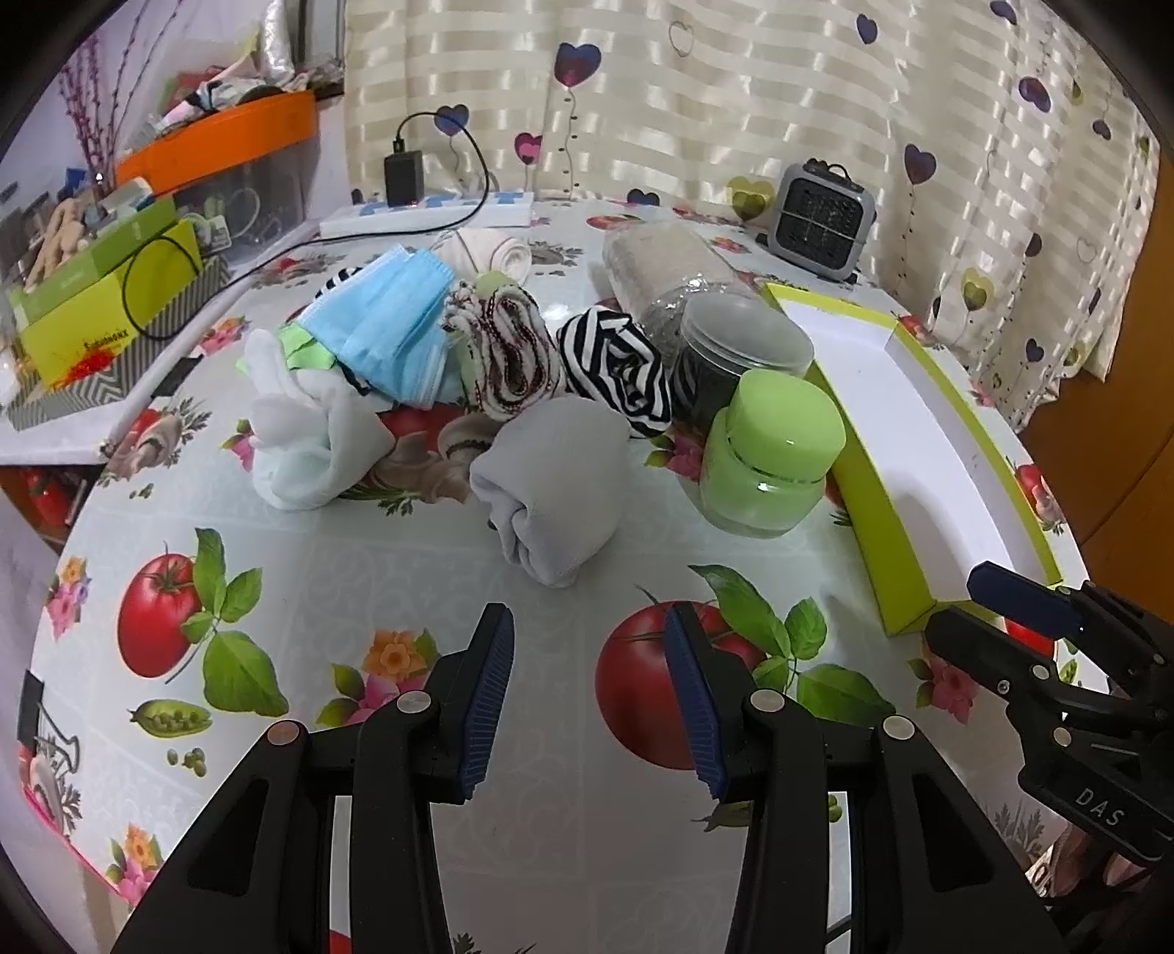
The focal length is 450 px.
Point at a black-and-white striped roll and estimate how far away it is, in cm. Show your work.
Position in the image: (613, 365)
Endpoints: (573, 318), (663, 430)
Apparent size = √((663 − 573)² + (430 − 318)²) = 144 px
Real size ≈ 7.4 cm
Distance from the camera = focal length × real size ÷ apparent size = 450 × 7.4 ÷ 144 = 23.1 cm
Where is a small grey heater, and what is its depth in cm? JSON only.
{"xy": [821, 220], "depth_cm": 40.6}
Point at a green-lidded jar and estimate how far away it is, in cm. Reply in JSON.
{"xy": [772, 448], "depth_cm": 15.7}
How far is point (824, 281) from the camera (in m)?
0.450
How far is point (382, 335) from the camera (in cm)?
19.9
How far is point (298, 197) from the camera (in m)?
0.453
